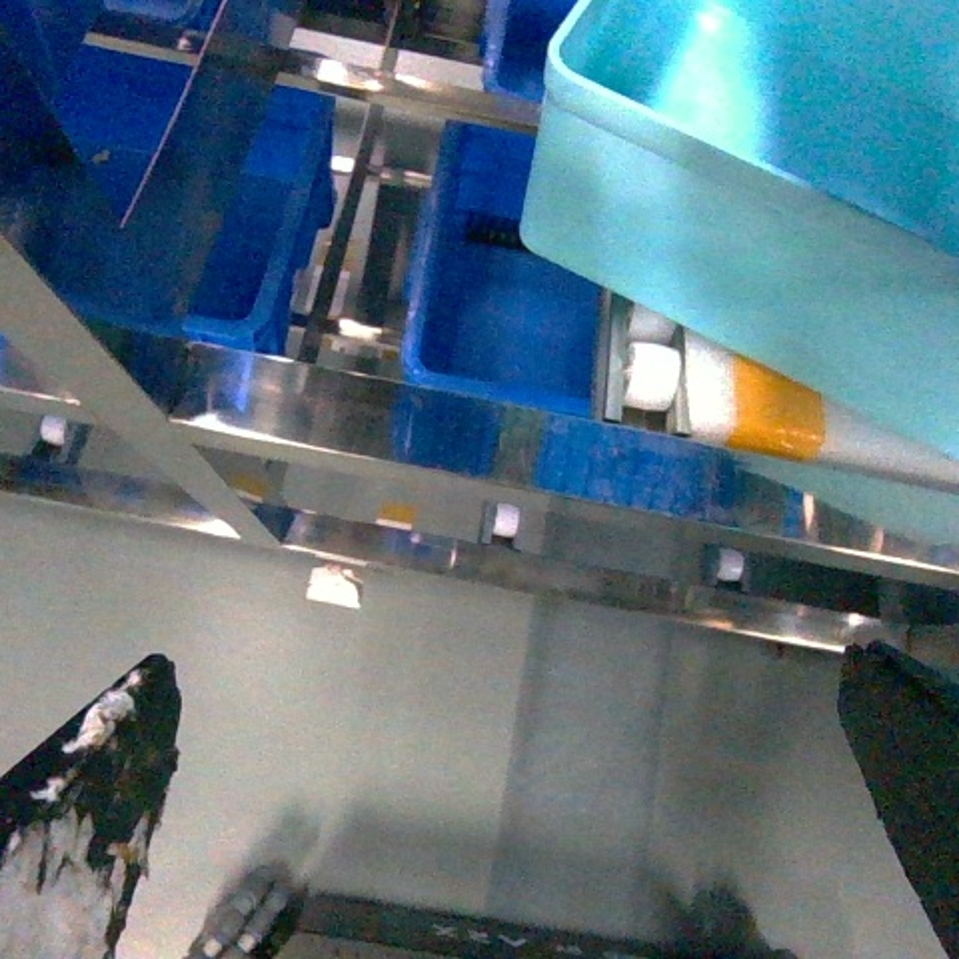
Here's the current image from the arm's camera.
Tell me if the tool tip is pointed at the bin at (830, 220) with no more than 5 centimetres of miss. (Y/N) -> N
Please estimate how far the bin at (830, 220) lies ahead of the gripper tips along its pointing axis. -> About 19.8 centimetres
